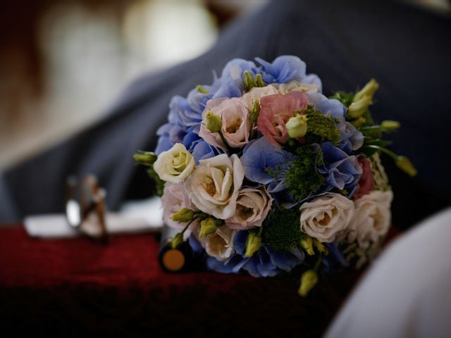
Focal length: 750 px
> Farther one, the eyeglasses or the white rose at (x=217, y=185)?
The eyeglasses.
> Please report the distance between the lens and the white paper. Use cm.
Roughly 96.8 centimetres.
> I'd like the distance from the camera to the spot at pixel (x=125, y=287). Use cm.
Roughly 79.1 centimetres.
> Estimate how far the bouquet at (x=274, y=172) lies from the spot at pixel (x=407, y=217) in the physical scene. Use cm.
Roughly 34.4 centimetres.
> Which one's nearer, the bouquet or the spot at pixel (x=407, y=217)?
The bouquet.
> How far off is the pink lisianthus flower at (x=279, y=115) from whoever took this picture? Use cm.
Roughly 70.7 centimetres.
> Is the blue hydrangea flower at (x=254, y=263) more than 100 centimetres from where the picture was taken?
No.
